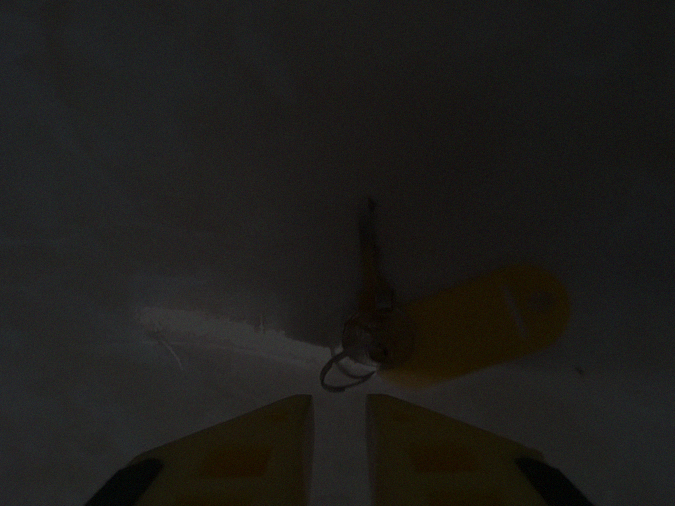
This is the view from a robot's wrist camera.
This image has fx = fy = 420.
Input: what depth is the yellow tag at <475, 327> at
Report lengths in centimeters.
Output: 10.0
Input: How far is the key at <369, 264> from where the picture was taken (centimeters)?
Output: 9.9
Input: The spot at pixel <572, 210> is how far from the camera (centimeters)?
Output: 9.0
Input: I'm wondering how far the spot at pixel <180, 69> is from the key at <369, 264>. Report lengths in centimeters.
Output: 6.1
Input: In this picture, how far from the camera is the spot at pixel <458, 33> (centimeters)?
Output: 8.2
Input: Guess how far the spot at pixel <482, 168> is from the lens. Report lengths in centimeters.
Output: 9.0
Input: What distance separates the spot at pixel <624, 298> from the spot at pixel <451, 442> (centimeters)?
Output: 5.7
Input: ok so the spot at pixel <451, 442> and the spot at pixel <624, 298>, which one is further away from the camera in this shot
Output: spot at pixel <624, 298>
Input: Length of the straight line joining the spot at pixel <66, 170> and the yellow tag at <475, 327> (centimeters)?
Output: 10.7
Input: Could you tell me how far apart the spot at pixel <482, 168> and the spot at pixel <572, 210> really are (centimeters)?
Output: 2.2
